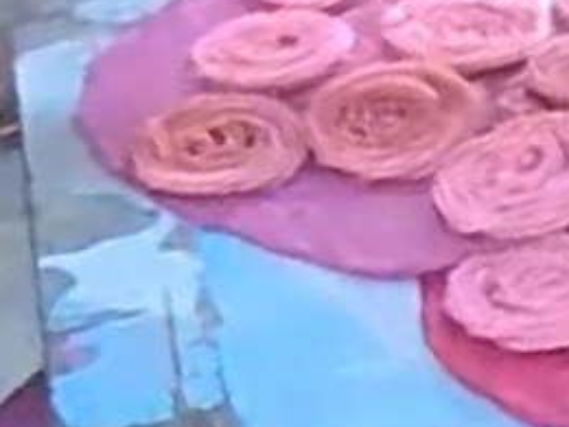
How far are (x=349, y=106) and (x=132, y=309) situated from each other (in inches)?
6.73

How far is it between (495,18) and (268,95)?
0.135 meters

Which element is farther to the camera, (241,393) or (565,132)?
(565,132)

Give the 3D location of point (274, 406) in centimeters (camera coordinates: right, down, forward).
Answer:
(-0.4, 7.5, 66.1)

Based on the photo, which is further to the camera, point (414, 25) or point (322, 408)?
point (414, 25)

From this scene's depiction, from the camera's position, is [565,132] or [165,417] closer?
[165,417]

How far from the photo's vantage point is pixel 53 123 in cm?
84.7

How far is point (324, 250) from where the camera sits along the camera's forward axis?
2.453ft

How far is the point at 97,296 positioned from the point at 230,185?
9.8cm

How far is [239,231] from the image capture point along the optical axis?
2.530ft

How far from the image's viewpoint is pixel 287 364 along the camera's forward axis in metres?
0.685

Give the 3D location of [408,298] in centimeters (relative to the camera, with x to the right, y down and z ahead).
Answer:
(5.2, 3.6, 71.6)

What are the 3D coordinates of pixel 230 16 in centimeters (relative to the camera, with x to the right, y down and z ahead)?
(-2.9, -10.7, 93.2)

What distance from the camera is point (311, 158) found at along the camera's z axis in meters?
0.803

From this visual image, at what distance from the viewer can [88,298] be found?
73.0 cm

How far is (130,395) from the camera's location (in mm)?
671

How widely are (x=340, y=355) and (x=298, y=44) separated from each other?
261mm

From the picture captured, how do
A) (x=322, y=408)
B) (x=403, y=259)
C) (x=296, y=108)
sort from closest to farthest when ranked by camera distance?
(x=322, y=408) → (x=403, y=259) → (x=296, y=108)

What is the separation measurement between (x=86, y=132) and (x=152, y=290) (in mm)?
137

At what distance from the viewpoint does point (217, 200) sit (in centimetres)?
78.9

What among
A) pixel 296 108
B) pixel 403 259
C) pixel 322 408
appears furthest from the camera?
pixel 296 108

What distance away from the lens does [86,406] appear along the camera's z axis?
2.219 ft

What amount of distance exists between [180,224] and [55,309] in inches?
3.14
